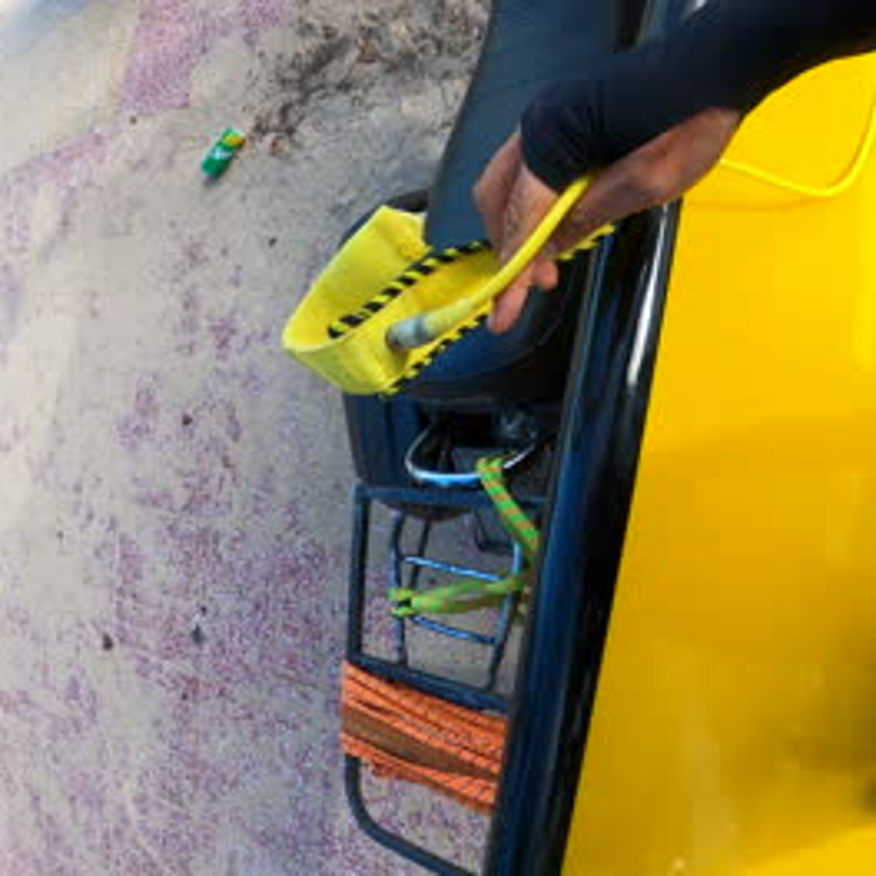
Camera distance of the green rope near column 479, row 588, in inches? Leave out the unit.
49.7
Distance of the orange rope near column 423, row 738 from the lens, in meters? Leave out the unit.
1.352
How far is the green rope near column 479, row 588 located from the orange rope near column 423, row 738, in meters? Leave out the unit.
0.230
